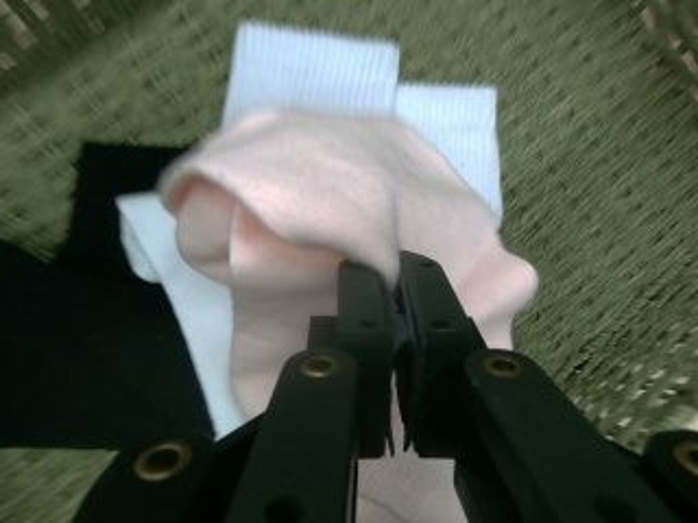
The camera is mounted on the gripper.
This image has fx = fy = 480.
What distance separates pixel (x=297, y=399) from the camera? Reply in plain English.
Depth: 0.064 m.
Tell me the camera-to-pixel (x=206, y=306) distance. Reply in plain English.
The camera is 0.172 m from pixel (x=206, y=306).
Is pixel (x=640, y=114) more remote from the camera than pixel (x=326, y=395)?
Yes.
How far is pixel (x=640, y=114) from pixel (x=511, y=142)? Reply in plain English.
About 0.073 m.
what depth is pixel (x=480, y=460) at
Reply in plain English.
About 0.072 m.
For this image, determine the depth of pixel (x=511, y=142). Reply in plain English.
I'd estimate 0.225 m.
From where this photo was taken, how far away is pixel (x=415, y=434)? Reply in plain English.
Depth: 0.083 m.
